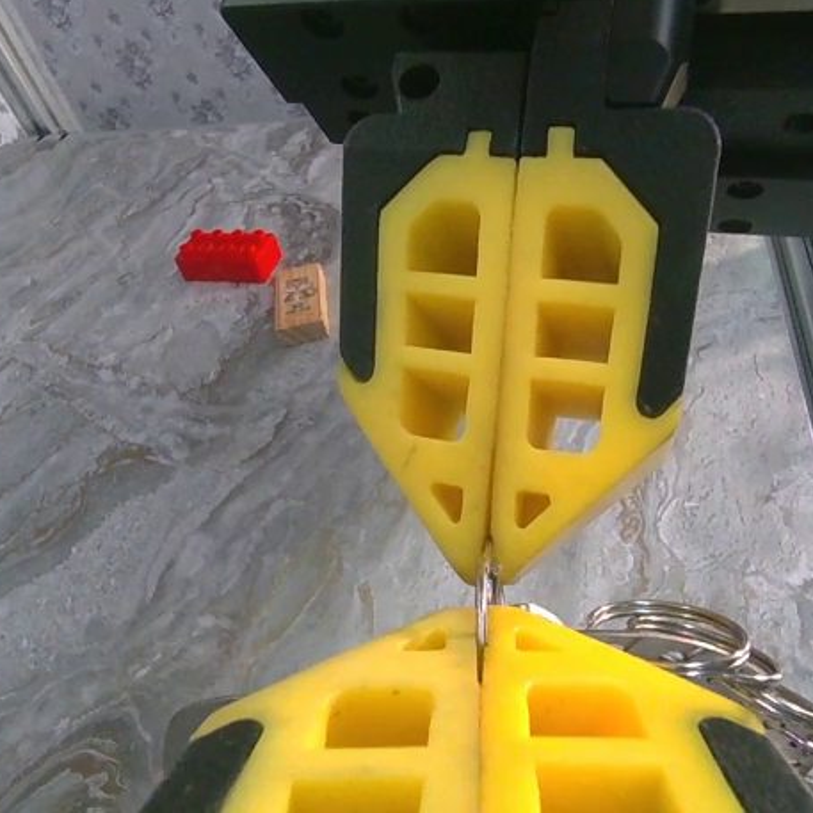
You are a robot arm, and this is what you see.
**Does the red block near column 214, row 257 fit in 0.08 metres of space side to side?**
Yes.

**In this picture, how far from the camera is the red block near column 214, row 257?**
469 millimetres.

